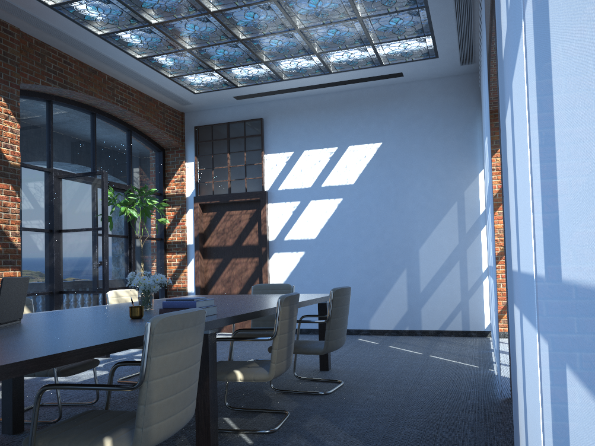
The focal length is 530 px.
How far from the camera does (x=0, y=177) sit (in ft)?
19.3

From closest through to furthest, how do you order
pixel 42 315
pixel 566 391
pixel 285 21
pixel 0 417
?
pixel 566 391 < pixel 42 315 < pixel 0 417 < pixel 285 21

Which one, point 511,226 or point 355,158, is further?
point 355,158

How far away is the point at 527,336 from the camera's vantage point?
1.47 metres

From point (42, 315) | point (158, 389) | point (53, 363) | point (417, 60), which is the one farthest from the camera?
point (417, 60)

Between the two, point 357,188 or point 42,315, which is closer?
point 42,315

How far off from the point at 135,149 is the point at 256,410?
6.24 meters

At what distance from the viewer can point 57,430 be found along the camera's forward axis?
2318mm

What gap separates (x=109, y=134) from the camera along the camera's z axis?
8.43m

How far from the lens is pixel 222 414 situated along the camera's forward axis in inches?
155

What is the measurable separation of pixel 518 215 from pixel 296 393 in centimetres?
334

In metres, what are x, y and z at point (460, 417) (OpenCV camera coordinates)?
(1.17, 1.39, 3.71)

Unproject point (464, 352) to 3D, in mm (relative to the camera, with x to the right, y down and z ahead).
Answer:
(2076, 1608, 6447)

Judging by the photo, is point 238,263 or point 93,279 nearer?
point 93,279

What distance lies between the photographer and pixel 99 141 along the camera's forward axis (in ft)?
26.9

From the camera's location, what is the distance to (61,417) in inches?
150

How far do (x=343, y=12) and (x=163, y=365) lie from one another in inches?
200

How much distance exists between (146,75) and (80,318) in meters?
5.31

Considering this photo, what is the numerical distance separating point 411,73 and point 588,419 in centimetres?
796

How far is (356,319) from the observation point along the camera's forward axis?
331 inches

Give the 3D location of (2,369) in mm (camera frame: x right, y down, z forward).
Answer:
(-955, 476, 1689)

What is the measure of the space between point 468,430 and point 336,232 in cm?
539

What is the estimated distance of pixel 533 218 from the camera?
1.20 meters
